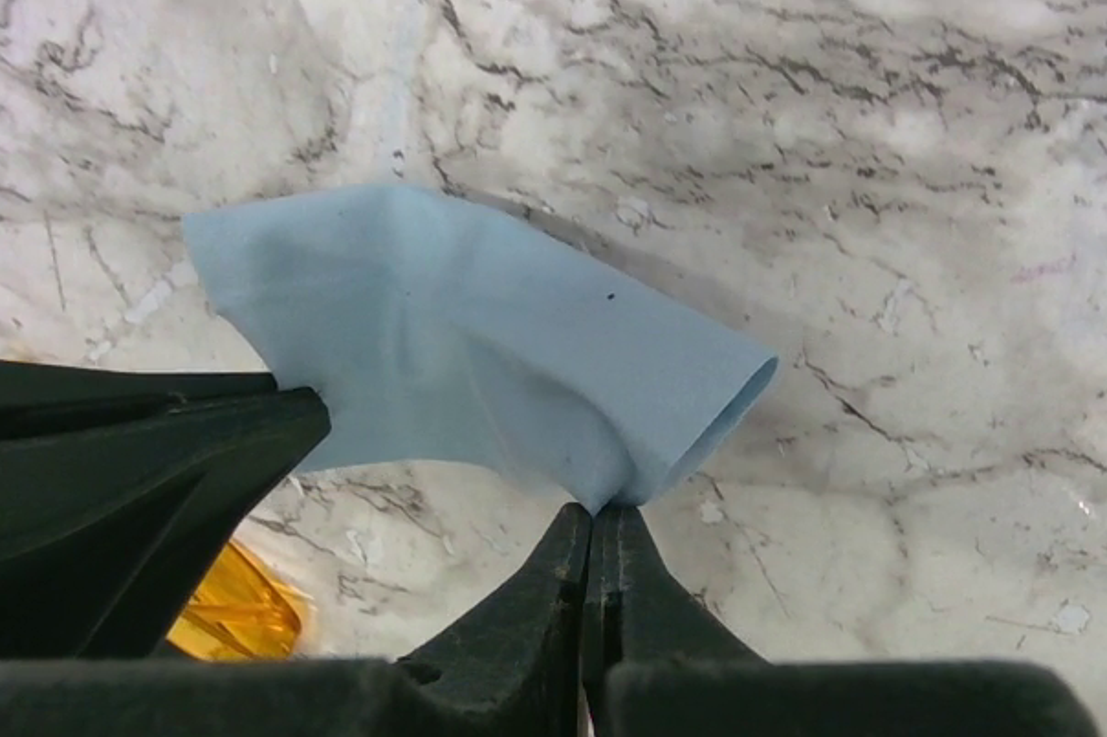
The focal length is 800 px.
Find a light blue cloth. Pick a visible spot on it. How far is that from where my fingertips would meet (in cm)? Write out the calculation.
Where the fingertips would meet: pixel (599, 521), depth ≈ 14.9 cm
Light blue cloth: pixel (486, 352), depth ≈ 16.1 cm
Ahead = object depth − fingertip depth = 16.1 − 14.9 = 1.2 cm
Right of the fingertips ≈ -2.3 cm
Down from the fingertips ≈ -3.3 cm
Total distance = √(ahead² + right² + down²) = √(1.2² + (-2.3)² + (-3.3)²) = 4.2 cm
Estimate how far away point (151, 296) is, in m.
0.239
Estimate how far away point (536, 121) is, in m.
0.174
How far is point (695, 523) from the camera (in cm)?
19.8
